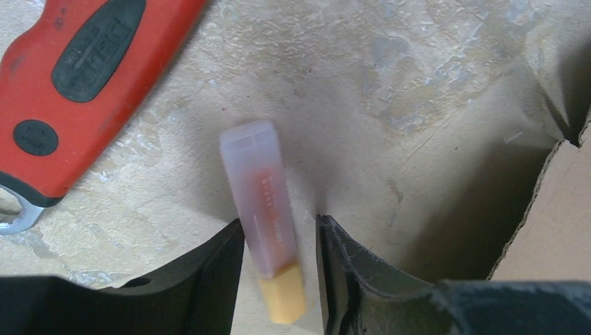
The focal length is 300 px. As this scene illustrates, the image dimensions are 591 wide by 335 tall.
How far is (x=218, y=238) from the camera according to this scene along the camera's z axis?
4.47 inches

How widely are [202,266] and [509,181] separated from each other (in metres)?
0.17

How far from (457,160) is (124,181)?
0.16 meters

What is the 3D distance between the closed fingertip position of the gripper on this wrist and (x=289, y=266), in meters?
0.03

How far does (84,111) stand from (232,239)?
6.8 centimetres

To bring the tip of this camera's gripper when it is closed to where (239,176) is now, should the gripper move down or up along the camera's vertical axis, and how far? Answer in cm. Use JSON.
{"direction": "up", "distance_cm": 2.1}

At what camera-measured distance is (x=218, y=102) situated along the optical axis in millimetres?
118

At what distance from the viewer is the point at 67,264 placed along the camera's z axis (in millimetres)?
146

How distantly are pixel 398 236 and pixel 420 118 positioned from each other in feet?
0.24

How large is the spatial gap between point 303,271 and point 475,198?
0.347 feet

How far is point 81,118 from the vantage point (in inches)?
3.88

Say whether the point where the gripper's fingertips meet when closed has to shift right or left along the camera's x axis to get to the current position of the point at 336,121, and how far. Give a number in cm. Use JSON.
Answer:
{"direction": "right", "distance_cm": 2.4}

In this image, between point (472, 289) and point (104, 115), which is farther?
point (104, 115)

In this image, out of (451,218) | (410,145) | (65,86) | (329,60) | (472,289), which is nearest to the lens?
(472,289)

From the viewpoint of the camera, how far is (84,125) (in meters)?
0.10

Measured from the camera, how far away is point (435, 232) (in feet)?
0.57

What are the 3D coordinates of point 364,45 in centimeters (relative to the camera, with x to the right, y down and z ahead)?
(2.5, -4.8, 11.5)

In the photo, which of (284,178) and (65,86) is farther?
(284,178)

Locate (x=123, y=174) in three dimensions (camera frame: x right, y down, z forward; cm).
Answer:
(-7.5, 0.2, 12.7)

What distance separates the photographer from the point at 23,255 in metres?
0.14

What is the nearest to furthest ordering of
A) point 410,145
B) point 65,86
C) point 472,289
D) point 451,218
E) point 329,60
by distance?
point 472,289, point 65,86, point 329,60, point 410,145, point 451,218

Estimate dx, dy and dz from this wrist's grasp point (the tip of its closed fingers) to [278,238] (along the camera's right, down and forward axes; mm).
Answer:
(-2, 8, -5)

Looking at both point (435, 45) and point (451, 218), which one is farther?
point (451, 218)

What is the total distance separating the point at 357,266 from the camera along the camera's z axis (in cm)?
8.5

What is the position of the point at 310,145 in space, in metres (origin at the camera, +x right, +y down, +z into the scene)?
(0.005, -0.011, 0.134)

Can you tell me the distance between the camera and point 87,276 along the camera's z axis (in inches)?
5.99
